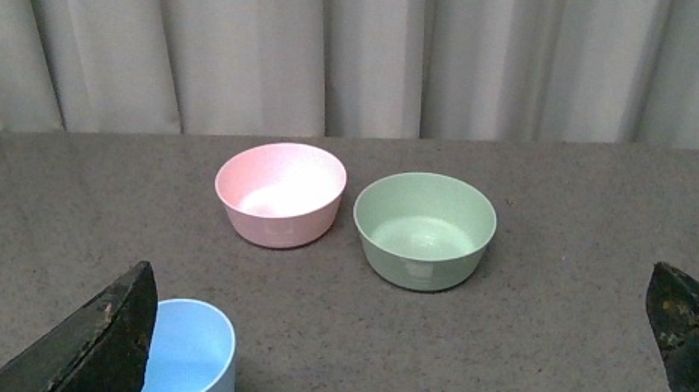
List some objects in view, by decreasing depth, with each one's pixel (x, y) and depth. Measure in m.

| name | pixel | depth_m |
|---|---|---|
| pink bowl | [275, 194] | 0.599 |
| green bowl | [427, 232] | 0.548 |

